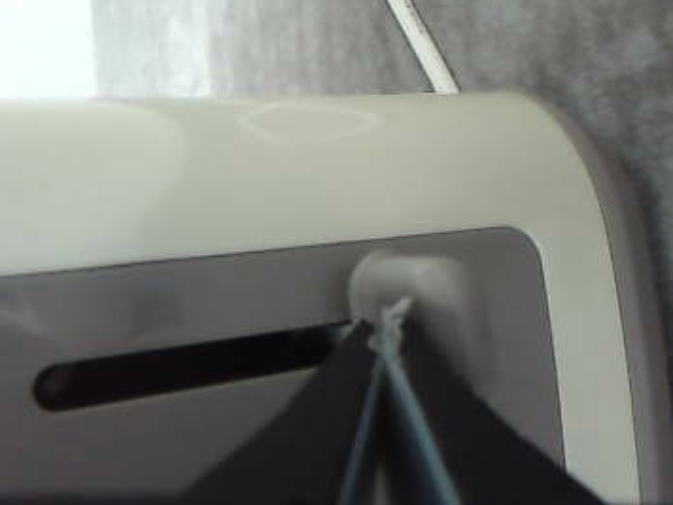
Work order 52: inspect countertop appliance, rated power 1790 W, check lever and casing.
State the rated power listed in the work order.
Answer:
The rated power listed is 1790 W.
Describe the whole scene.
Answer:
A close-up shows the rounded corner of a pale appliance with a grey panel, a dark slot and a light-coloured knob. Dark gripper fingers reach up from the bottom of the view toward the knob. A thin white cord or strip lies on the mottled grey surface behind the appliance.
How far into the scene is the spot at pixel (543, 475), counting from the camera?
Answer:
Roughly 87 mm from the viewpoint.
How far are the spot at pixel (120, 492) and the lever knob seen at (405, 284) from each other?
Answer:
I'd say 57 mm.
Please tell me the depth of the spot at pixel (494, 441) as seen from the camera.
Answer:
Its depth is about 94 mm.
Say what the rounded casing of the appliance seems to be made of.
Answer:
It seems to be made of smooth, glossy plastic.
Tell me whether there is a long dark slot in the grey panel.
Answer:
Yes, there is.
